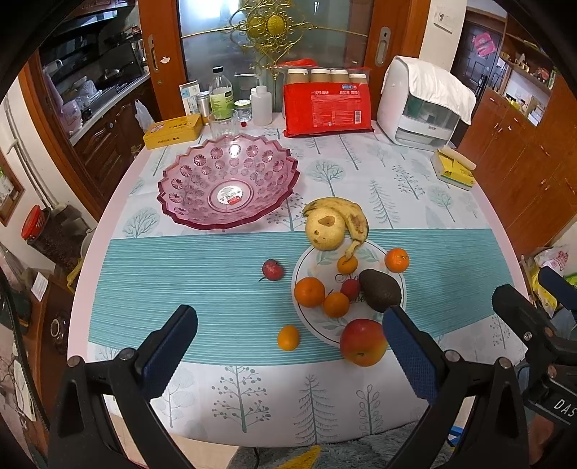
* **gripper opening for the small orange at (x=309, y=289):** 46 mm
* **range to the red package at (x=315, y=108):** 515 mm
* **distance the small orange at (x=309, y=289) to the red package at (x=315, y=108):** 477 mm
